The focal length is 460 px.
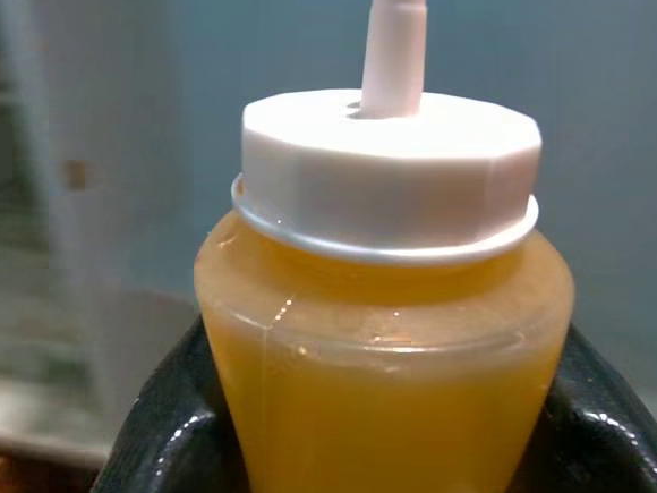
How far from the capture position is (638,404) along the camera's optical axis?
0.059 meters

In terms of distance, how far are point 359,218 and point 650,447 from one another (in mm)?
45

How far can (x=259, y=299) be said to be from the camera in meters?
0.056

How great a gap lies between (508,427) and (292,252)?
0.113 feet

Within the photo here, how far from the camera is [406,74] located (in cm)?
6.0

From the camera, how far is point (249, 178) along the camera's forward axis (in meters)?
0.061

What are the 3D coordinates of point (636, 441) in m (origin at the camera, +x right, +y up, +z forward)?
(0.037, -0.024, 0.054)

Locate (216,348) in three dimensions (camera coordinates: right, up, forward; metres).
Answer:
(-0.014, -0.013, 0.059)

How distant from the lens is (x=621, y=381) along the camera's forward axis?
6.1 centimetres

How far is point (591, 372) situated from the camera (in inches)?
2.38

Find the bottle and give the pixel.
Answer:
(384, 353)

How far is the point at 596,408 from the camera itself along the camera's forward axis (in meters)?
0.056

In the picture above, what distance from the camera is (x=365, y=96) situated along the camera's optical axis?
61mm
